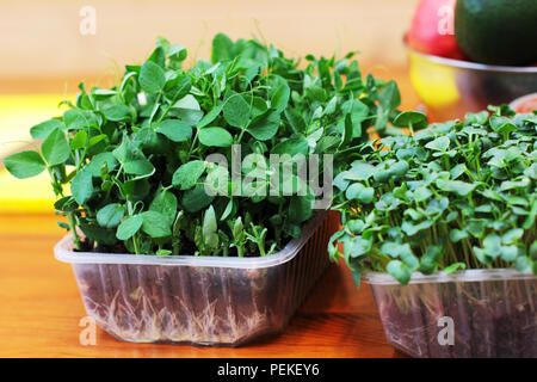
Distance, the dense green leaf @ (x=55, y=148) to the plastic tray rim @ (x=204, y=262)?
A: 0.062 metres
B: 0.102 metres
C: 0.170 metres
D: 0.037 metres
B
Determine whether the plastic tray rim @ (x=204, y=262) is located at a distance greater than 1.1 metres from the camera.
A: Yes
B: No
B
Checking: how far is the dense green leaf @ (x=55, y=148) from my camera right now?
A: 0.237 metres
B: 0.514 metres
B
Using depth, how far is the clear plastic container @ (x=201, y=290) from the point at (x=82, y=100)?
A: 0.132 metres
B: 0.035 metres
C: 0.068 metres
A
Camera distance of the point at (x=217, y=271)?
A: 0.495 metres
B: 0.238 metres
A
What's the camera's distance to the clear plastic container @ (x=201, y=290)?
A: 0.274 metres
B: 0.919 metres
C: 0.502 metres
C
